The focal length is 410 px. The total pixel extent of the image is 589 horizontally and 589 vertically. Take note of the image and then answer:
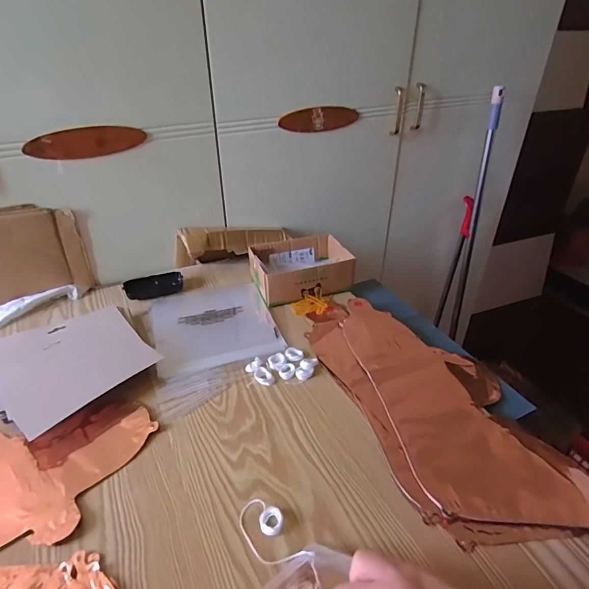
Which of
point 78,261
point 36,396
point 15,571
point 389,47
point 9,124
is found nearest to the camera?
point 15,571

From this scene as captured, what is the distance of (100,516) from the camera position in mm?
445

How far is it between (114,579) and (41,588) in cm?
6.5

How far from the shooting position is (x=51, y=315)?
747 mm

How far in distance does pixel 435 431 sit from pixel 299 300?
0.349m

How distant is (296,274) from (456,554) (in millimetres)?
483

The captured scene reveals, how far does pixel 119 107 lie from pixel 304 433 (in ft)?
2.064

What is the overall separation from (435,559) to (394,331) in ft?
1.146

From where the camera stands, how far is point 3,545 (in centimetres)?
41.5

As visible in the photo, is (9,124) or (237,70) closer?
(9,124)

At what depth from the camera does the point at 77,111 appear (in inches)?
27.26

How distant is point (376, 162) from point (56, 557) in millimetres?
974

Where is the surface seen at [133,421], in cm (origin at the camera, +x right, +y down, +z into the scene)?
(-21.4, 17.0, 54.1)

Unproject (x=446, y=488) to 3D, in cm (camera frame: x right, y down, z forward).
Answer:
(17.3, 22.1, 46.2)

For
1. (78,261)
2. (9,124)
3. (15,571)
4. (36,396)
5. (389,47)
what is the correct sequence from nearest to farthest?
(15,571) → (36,396) → (9,124) → (78,261) → (389,47)

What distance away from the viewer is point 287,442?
52.3 cm

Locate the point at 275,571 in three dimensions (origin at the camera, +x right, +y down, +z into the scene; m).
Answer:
(-0.019, 0.272, 0.398)

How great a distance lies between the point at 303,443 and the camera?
52.1 cm

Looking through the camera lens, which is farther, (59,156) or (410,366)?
(59,156)

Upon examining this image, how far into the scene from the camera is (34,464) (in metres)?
0.493

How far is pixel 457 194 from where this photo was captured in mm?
1165

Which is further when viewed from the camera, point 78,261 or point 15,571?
point 78,261

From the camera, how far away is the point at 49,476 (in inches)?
18.82
